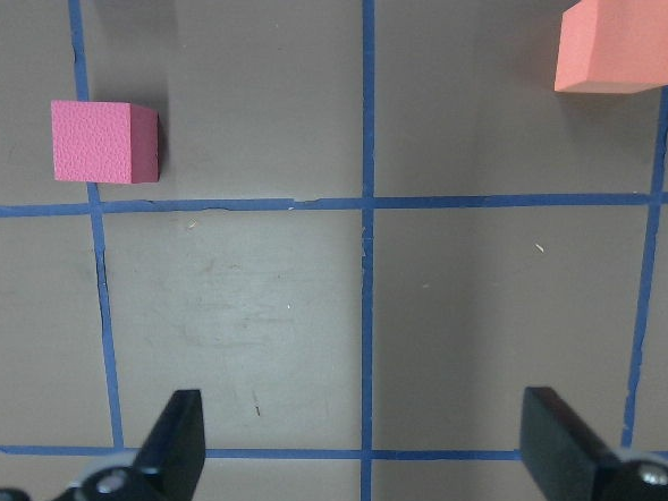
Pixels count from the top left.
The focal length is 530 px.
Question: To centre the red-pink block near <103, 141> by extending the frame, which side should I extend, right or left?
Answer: Left

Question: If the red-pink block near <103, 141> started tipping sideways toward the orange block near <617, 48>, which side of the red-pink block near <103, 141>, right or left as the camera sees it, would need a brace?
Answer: Right

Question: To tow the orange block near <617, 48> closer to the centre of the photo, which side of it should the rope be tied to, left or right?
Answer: Left

